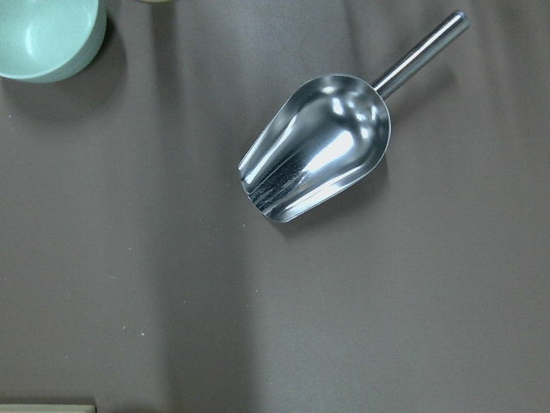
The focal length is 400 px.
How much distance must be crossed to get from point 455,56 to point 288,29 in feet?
0.532

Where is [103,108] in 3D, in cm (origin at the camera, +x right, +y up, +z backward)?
(-17.4, 9.7, -40.1)

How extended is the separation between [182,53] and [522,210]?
0.357 metres

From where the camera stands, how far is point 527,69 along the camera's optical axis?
14.65 inches

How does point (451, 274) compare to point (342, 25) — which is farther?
point (342, 25)

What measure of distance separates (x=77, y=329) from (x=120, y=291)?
0.057m

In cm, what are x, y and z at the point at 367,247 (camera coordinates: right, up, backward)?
(8.5, -3.9, -37.2)

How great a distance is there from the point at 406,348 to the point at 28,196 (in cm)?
39.5

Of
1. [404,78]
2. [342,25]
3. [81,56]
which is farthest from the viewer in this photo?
[342,25]

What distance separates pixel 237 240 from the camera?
0.381 m

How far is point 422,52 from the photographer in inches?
12.93

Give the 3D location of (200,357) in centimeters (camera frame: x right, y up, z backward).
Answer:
(-7.1, -14.4, -37.6)

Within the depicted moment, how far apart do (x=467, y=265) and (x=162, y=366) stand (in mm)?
300

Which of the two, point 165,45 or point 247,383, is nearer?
point 247,383

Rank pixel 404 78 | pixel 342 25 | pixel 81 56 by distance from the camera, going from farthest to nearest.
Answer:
pixel 342 25 → pixel 81 56 → pixel 404 78

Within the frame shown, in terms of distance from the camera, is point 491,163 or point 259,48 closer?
point 491,163

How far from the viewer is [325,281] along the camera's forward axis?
0.372 meters

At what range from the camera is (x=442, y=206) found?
1.211 ft

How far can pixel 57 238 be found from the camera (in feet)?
1.295

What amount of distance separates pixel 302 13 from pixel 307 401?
371 millimetres

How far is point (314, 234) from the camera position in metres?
0.377

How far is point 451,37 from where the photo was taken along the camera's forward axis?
326 mm

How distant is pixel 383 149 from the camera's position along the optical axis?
1.096ft
